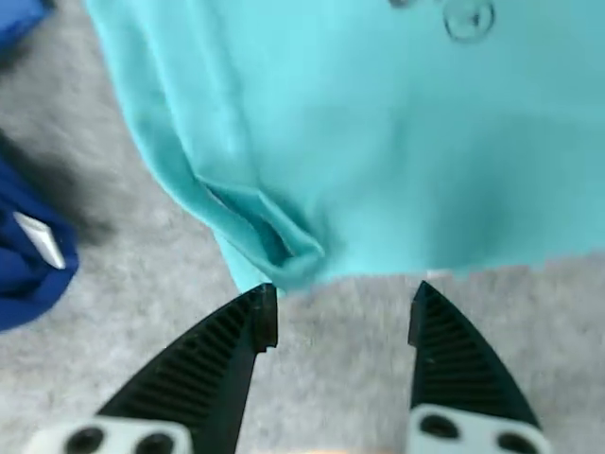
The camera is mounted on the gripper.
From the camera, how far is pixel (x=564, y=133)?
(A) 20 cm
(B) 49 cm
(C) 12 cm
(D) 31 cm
(C) 12 cm
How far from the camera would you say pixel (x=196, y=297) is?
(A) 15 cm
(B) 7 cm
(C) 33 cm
(A) 15 cm
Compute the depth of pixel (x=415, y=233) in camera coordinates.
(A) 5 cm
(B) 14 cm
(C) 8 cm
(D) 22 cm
(B) 14 cm
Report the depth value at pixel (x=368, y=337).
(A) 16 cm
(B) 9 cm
(A) 16 cm
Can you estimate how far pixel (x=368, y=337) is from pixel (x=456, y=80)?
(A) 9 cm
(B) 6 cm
(A) 9 cm
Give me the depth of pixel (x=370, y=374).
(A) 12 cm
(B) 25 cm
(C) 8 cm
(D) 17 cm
(D) 17 cm
